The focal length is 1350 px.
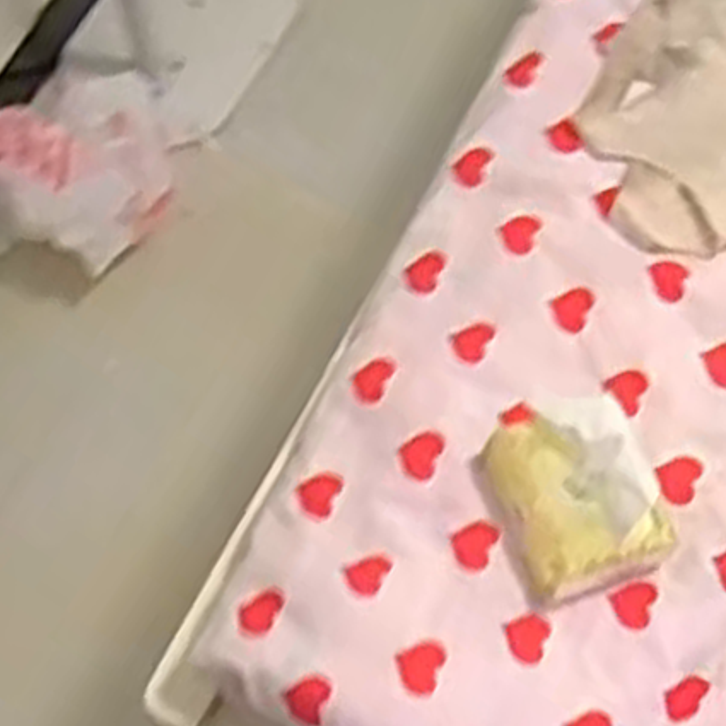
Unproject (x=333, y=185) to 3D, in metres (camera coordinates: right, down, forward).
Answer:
(-0.036, -0.222, 1.696)

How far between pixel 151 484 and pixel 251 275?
275 millimetres

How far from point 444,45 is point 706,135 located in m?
0.846

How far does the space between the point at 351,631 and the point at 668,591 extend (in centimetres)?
22.3

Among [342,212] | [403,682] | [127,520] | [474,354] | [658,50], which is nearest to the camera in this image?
[403,682]

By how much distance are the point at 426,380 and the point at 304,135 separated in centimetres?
78.9

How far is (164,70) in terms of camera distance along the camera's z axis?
171.8cm

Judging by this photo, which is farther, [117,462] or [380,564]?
[117,462]

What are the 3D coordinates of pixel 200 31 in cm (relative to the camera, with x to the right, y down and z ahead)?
(-20.7, -42.5, 174.9)

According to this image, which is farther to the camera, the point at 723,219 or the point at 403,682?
the point at 723,219

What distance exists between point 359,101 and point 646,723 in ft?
3.538

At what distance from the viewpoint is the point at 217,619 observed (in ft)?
3.052

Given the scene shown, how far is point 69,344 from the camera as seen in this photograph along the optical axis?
157.5 cm

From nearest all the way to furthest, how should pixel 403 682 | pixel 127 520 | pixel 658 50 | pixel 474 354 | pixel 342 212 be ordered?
pixel 403 682
pixel 474 354
pixel 658 50
pixel 127 520
pixel 342 212

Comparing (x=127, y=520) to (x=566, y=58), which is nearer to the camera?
(x=566, y=58)

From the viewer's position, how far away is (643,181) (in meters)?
1.066

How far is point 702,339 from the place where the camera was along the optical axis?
101.4cm

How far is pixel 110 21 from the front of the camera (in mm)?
1709

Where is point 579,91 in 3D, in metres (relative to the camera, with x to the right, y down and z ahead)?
(0.179, -0.224, 1.111)

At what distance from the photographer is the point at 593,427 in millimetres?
909

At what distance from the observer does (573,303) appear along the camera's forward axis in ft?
3.355

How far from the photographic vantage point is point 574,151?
3.563 feet

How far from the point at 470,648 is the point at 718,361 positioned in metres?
0.292
